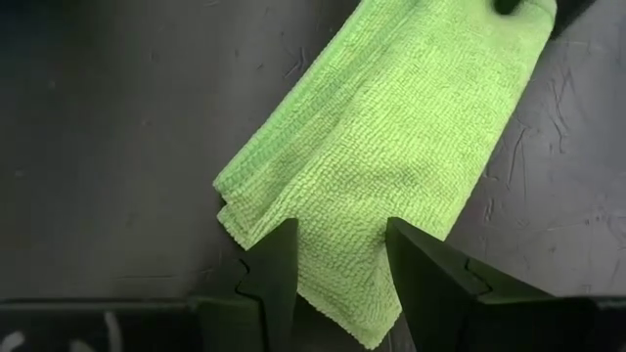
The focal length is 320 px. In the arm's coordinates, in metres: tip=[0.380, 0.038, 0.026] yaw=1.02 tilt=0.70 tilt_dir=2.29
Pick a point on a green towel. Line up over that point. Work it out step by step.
Green towel: at (368, 151)
Spot straight below the gripper: (337, 237)
Offset right in the picture: about 0.011 m
Offset up in the picture: about 0.033 m
Picture right, in the arm's axes = (cos(yaw), sin(yaw)) = (cos(1.02), sin(1.02)) = (0.523, 0.852)
Picture up, in the arm's axes = (-sin(yaw), cos(yaw)) = (-0.852, 0.523)
Move = offset right * picture right + offset up * picture up = 0.011 * (0.523, 0.852) + 0.033 * (-0.852, 0.523) = (-0.022, 0.027) m
New position = tip + move = (0.380, 0.038) + (-0.022, 0.027) = (0.358, 0.065) m
Distance to move = sqrt((-0.022)^2 + 0.027^2) = 0.035 m
Lined up to begin with (within 0.02 m)? 0.035 >= 0.02, so no
